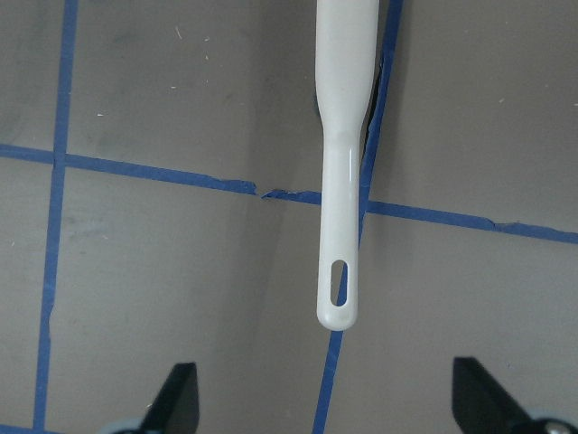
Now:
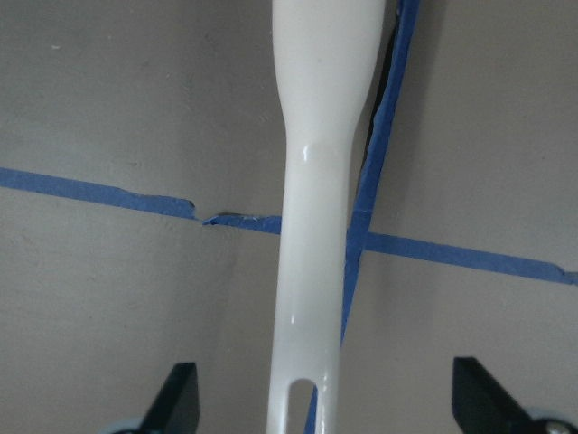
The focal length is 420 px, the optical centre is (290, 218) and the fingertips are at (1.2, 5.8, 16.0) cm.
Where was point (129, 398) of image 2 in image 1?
[204, 327]
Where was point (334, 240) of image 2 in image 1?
[354, 193]
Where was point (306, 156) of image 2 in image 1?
[336, 140]
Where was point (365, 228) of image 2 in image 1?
[366, 198]
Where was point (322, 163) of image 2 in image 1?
[345, 145]
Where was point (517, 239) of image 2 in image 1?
[462, 202]
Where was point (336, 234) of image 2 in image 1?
[354, 190]
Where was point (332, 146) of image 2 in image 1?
[351, 134]
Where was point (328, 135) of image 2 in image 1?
[348, 126]
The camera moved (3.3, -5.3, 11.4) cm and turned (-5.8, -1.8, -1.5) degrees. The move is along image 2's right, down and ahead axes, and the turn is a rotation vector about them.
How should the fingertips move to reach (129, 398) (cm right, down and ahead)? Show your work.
Same point in image 1: (204, 327)
Lens distortion: small
Without the rotation = (204, 327) rotated by (5.8, 1.8, 1.5) degrees = (217, 280)
Disparity in y = 280 − 398 = -118 px
Pixels from centre = 280 − 218 = 62 px
Depth = (focal length × move down − pixels from centre × move ahead) / disparity = (420 × (-5.3) − 62 × 11.4) / (-118) = (-2226 − 706.8) / (-118) = -2932.8 / (-118) = 24.9 cm
Right of the camera = (x − centre x) × depth / focal length = (129 − 290) × 24.9 / 420 = -9.5 cm
Down from the camera = (y − centre y) × depth / focal length = (398 − 218) × 24.9 / 420 = 10.7 cm
From the fingertips = (right, down, depth) − fingertips = (-9.5, 10.7, 24.9) − (1.2, 5.8, 16.0) = (-10.7, 4.9, 8.9) cm
Between the fingers? no
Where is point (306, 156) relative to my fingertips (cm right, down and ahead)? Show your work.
Same point in image 1: (336, 140)
Lens distortion: small
Without the rotation = (336, 140) rotated by (5.8, 1.8, 1.5) degrees = (353, 96)
Disparity in y = 96 − 156 = -60 px
Pixels from centre = 96 − 218 = -122 px
Depth = (focal length × move down − pixels from centre × move ahead) / disparity = (420 × (-5.3) − (-122) × 11.4) / (-60) = (-2226 − (-1390.8)) / (-60) = -835.2 / (-60) = 13.9 cm
Right of the camera = (x − centre x) × depth / focal length = (306 − 290) × 13.9 / 420 = 0.5 cm
Down from the camera = (y − centre y) × depth / focal length = (156 − 218) × 13.9 / 420 = -2.1 cm
From the fingertips = (right, down, depth) − fingertips = (0.5, -2.1, 13.9) − (1.2, 5.8, 16.0) = (-0.7, -7.9, -2.1) cm
Between the fingers? no
